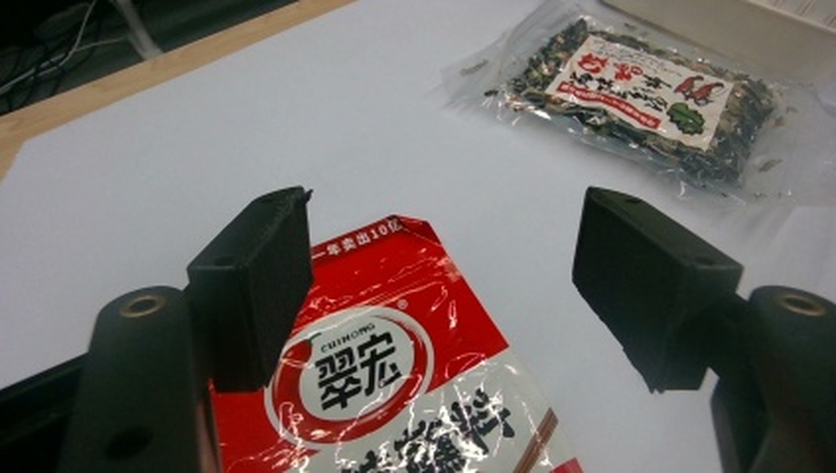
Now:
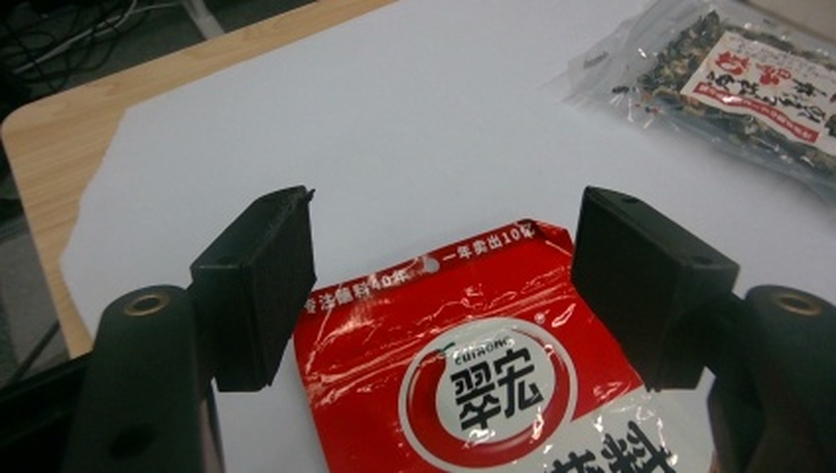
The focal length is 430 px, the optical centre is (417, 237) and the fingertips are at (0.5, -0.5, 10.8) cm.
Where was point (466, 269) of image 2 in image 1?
[335, 264]
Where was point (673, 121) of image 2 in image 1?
[538, 118]
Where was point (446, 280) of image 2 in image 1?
[316, 276]
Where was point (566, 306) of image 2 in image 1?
[430, 292]
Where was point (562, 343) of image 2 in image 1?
[423, 326]
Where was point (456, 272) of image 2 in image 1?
[325, 268]
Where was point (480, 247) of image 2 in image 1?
[349, 244]
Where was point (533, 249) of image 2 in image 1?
[400, 242]
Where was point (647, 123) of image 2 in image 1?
[514, 121]
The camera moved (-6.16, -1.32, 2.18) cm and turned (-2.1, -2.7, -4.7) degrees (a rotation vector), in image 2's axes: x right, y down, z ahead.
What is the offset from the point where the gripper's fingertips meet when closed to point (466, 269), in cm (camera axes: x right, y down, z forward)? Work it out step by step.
In image 1: (335, 264)
Lens distortion: small
With the camera's turn undone = (335, 264) rotated by (2.1, 2.7, 4.7) degrees = (355, 242)
Shift in x = 355 - 466 = -111 px
Pixels from centre = 355 - 417 = -62 px
Depth = (focal length * move right - pixels from centre * move ahead) / shift = (430 * (-6.16) - (-62) * 2.18) / (-111) = (-2648.8 - (-135.16)) / (-111) = -2513.64 / (-111) = 22.6 cm
Right of the camera = (x - centre x) * depth / focal length = (466 - 417) * 22.6 / 430 = 2.6 cm
Down from the camera = (y - centre y) * depth / focal length = (269 - 237) * 22.6 / 430 = 1.7 cm
From the fingertips = (right, down, depth) - fingertips = (2.6, 1.7, 22.6) - (0.5, -0.5, 10.8) = (2.1, 2.2, 11.8) cm
Is that point where the fingertips would close? no
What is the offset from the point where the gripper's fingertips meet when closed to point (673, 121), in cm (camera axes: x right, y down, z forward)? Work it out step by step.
In image 1: (538, 118)
Lens distortion: small
With the camera's turn undone = (538, 118) rotated by (2.1, 2.7, 4.7) degrees = (572, 110)
Shift in x = 572 - 673 = -101 px
Pixels from centre = 572 - 417 = 155 px
Depth = (focal length * move right - pixels from centre * move ahead) / shift = (430 * (-6.16) - 155 * 2.18) / (-101) = (-2648.8 - 337.9) / (-101) = -2986.7 / (-101) = 29.6 cm
Right of the camera: about 17.8 cm
Down from the camera: about -8.1 cm
From the fingertips = (right, down, depth) - fingertips = (17.8, -8.1, 29.6) - (0.5, -0.5, 10.8) = (17.3, -7.6, 18.8) cm
Is that point where the fingertips would close? no
